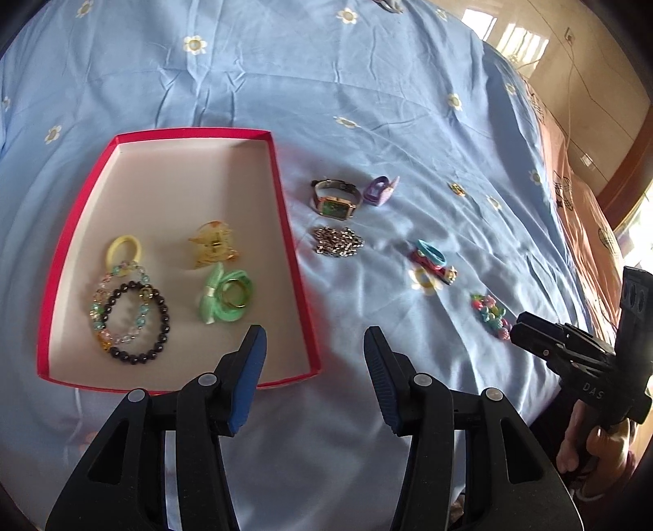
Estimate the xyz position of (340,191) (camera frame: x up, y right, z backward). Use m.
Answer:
(0.093, 0.031, -0.295)

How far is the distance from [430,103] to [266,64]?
375 mm

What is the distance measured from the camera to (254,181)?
10.24 inches

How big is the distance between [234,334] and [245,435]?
73 mm

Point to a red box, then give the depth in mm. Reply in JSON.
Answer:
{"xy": [287, 228], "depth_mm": 208}

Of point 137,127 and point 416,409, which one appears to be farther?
point 137,127

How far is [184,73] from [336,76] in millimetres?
294

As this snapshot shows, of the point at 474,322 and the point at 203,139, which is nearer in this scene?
the point at 474,322

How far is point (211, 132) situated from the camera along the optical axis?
262mm

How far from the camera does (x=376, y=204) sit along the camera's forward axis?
0.930ft

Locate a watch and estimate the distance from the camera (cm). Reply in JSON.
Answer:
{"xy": [335, 200], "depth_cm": 25.5}

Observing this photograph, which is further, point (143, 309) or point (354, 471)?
point (143, 309)

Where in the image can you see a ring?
(227, 295)

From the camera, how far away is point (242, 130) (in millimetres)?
273

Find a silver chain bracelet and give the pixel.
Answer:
(338,241)

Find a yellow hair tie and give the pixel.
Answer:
(123,250)

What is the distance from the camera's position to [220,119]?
0.32 meters

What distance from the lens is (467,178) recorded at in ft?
1.41

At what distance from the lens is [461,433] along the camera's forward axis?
5.91 inches

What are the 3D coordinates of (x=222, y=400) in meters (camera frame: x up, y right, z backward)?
(-0.042, -0.029, -0.068)

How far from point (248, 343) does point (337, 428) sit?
0.323 feet

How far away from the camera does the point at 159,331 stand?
154 mm
